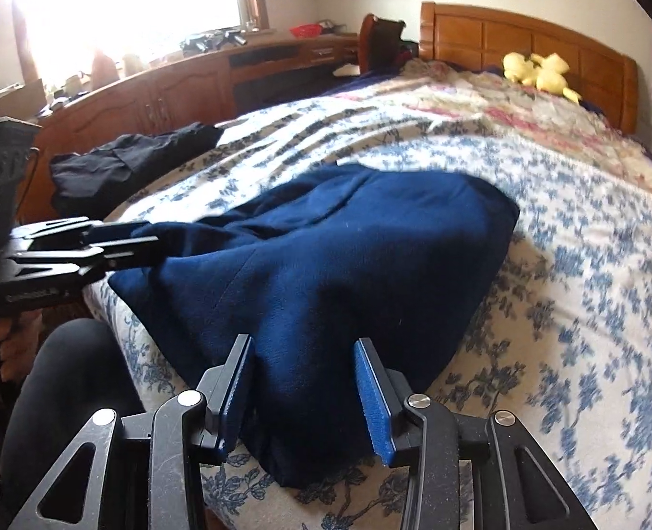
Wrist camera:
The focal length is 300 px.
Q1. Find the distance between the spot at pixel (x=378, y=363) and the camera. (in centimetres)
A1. 9.5cm from the camera.

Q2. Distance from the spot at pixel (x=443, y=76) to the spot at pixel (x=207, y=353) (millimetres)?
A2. It's about 1596mm.

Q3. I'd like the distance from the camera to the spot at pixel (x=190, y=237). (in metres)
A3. It's roughly 0.198m from the lens.

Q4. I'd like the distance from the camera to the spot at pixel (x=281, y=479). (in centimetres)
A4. Roughly 12.1cm.

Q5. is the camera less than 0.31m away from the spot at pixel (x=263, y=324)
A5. yep

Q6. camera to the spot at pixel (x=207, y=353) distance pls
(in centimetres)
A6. Somewhere near 14.4cm.

